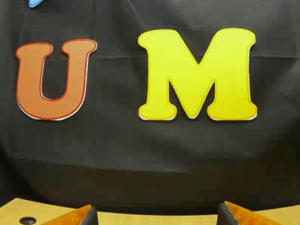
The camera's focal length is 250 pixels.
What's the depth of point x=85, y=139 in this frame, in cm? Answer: approximately 68.8 centimeters
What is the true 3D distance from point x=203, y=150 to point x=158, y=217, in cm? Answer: approximately 25.8 centimeters
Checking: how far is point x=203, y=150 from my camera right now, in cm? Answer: approximately 65.8 centimeters
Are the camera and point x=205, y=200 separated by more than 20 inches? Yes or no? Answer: yes
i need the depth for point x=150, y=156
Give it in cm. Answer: approximately 67.2 centimeters
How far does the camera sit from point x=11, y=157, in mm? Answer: approximately 697 millimeters
